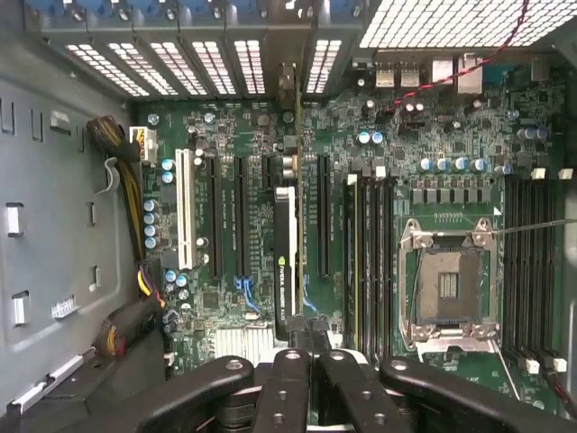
What depth does the camera see pixel (334,156) at in cm? Tell me briefly. About 26.6 cm from the camera.
Estimate how far from the lens the gpu is. Report lengths in cm. Tell me briefly. It's about 19.3 cm away.
